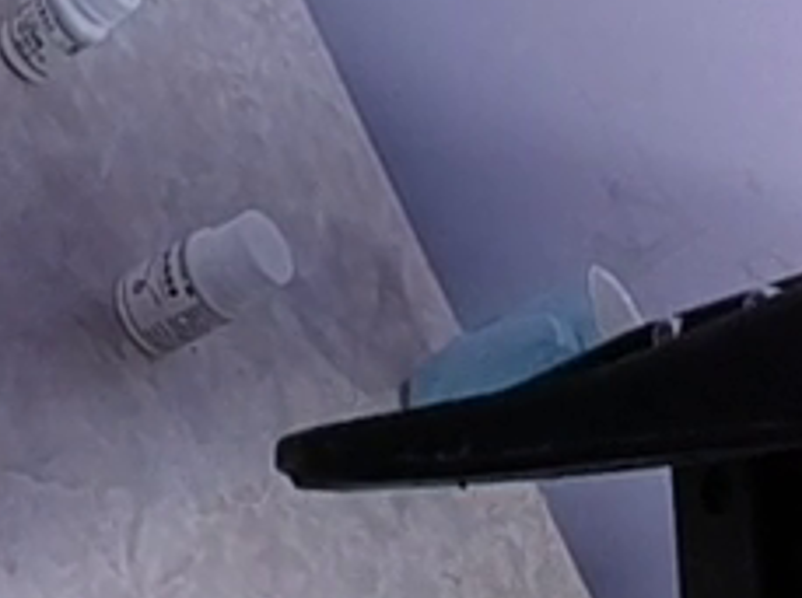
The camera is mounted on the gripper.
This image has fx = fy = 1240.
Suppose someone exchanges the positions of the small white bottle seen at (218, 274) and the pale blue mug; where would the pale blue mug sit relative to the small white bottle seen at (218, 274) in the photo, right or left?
left
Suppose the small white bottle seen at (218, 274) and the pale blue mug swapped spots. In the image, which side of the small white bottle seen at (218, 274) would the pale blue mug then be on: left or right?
left
